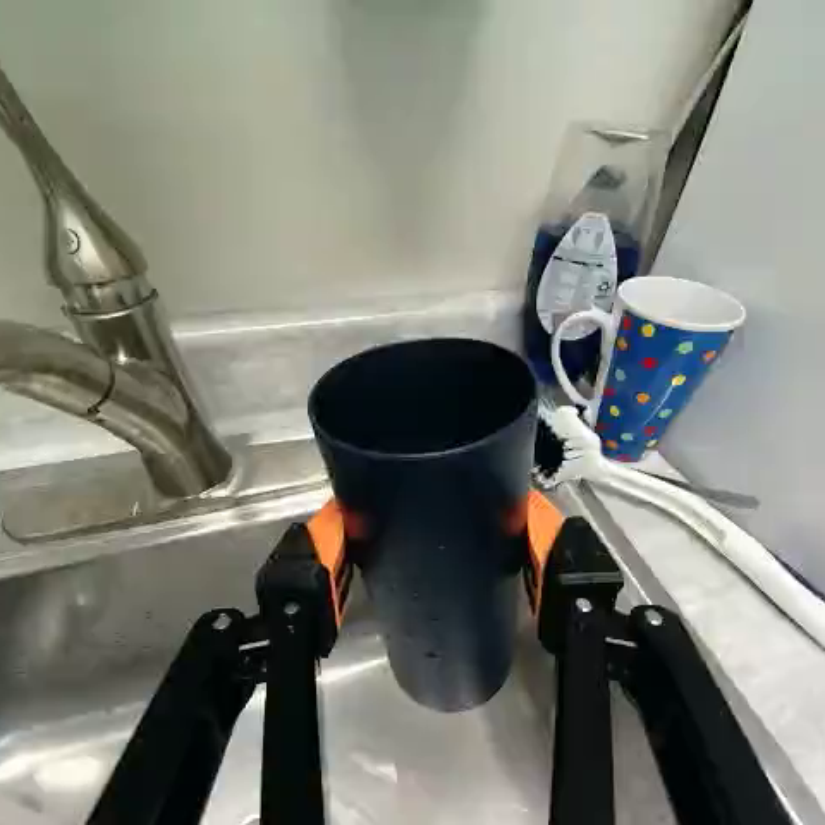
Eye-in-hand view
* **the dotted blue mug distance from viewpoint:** 28.0 centimeters
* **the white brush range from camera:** 32.0 centimeters
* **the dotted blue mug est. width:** 10.5 centimeters
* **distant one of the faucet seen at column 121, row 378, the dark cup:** The faucet
